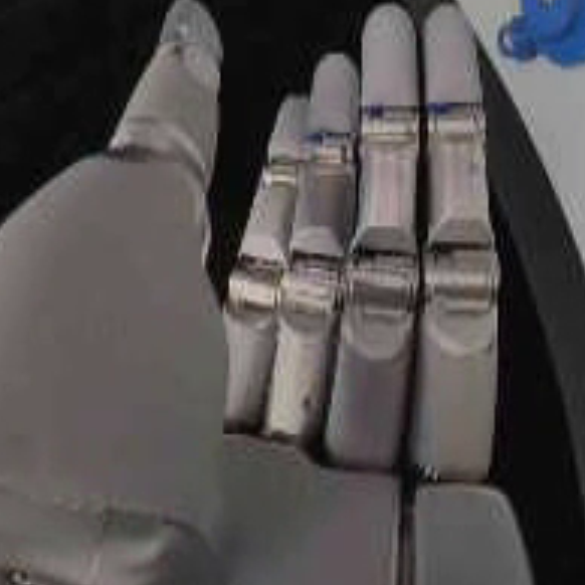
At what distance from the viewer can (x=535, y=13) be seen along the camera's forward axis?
0.16 metres

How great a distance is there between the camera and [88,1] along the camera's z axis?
763mm

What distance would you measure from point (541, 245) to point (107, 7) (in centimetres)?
90.6

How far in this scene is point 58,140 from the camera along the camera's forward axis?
0.71 metres

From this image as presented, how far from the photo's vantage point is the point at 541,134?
0.690 ft

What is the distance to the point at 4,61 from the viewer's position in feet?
2.46

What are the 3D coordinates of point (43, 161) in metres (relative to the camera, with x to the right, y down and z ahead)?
(-0.498, -0.204, 0.705)

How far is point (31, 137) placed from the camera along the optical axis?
2.348 feet

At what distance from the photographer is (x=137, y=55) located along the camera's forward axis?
0.73 m

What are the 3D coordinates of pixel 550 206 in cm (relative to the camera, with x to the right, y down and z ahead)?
(15.7, -3.4, 22.7)

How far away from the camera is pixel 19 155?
0.71 meters

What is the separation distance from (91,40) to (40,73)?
0.455ft

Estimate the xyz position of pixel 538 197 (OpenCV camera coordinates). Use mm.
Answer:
(155, -40, 237)

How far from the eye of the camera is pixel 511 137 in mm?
245
